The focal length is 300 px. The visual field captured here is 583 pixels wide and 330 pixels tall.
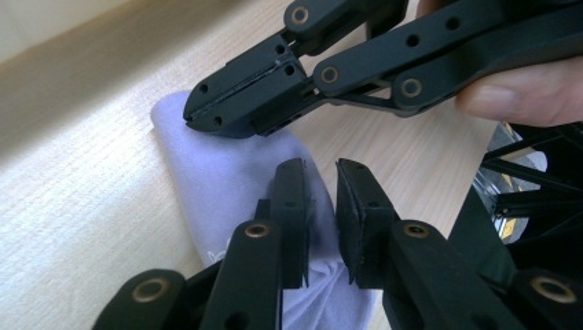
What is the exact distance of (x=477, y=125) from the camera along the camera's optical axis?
21.5 cm

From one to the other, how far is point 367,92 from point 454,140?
13.8 centimetres

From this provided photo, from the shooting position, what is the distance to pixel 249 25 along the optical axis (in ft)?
0.49

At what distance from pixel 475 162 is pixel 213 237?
0.620ft

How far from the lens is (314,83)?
8.6 centimetres

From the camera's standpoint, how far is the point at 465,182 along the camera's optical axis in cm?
19.5

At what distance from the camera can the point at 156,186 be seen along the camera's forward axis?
115 millimetres

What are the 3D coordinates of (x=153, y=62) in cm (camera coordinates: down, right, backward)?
(-4.3, -5.8, -12.4)

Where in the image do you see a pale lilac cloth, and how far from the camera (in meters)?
(227,179), 0.090 meters

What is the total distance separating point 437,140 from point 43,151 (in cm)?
20.2

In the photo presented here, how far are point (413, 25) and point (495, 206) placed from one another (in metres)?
1.35

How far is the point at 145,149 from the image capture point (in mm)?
116

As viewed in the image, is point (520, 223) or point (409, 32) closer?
point (409, 32)

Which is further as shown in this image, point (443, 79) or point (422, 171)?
point (422, 171)

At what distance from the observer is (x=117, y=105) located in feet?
0.38

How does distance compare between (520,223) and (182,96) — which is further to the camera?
(520,223)

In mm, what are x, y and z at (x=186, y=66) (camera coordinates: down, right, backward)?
(-43, -46, -130)

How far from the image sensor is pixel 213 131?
94mm
